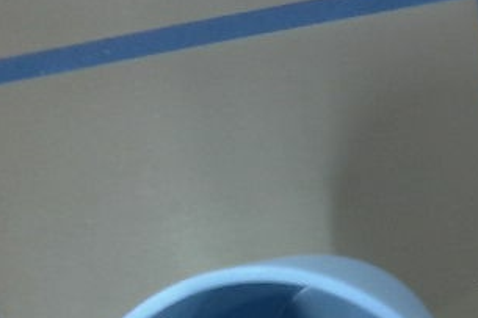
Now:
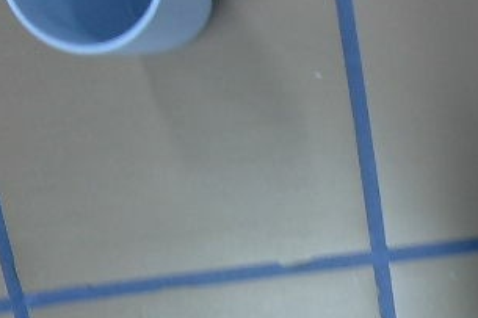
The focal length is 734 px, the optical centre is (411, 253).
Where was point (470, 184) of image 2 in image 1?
out of view
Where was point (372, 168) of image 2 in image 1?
out of view
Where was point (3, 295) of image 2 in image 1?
out of view
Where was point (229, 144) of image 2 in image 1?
out of view
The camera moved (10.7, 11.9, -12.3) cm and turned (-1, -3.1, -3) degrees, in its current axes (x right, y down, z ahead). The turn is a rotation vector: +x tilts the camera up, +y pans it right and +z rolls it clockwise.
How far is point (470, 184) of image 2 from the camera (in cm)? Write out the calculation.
Match in image 1: out of view, so can't triangulate
Depth ≈ 45.2 cm
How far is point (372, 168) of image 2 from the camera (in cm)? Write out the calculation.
Match in image 1: out of view, so can't triangulate
Depth ≈ 45.4 cm
